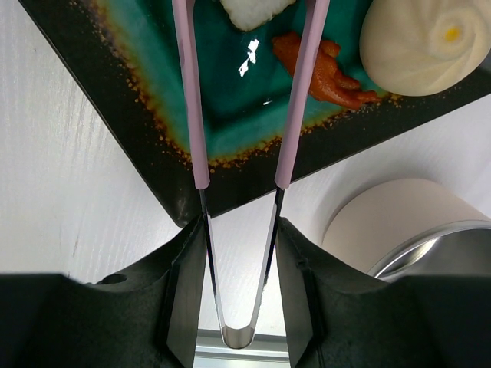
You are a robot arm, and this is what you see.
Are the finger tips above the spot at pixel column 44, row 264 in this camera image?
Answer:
Yes.
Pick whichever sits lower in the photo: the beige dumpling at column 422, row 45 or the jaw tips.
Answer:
The jaw tips.
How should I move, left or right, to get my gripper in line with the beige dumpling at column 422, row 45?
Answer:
Right.
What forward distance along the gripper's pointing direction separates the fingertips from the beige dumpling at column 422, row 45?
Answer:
4.8 cm.
